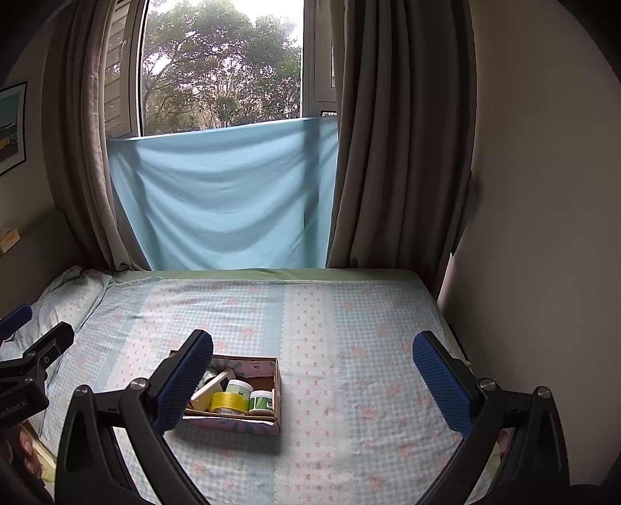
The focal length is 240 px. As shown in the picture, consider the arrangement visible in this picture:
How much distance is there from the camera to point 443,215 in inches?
34.65

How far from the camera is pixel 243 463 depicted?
0.407m

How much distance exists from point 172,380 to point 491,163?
1.000m

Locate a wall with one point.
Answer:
[543,232]

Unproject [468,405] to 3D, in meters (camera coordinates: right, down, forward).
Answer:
(0.058, 0.051, 0.062)

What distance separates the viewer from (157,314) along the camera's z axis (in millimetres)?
788

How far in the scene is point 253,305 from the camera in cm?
85.9

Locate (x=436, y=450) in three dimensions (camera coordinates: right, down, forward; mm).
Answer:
(316, 465, 402)

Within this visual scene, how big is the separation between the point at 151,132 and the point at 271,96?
2.092 feet

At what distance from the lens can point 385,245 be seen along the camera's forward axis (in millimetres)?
1025

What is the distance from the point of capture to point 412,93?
2.105ft

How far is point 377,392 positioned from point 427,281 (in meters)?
0.671

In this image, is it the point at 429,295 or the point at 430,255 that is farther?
the point at 430,255

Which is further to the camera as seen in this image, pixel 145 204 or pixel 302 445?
pixel 145 204

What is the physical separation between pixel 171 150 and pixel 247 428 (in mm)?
1174

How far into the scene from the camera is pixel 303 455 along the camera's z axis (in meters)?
0.439

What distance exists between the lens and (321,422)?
1.688ft

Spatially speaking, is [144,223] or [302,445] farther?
[144,223]
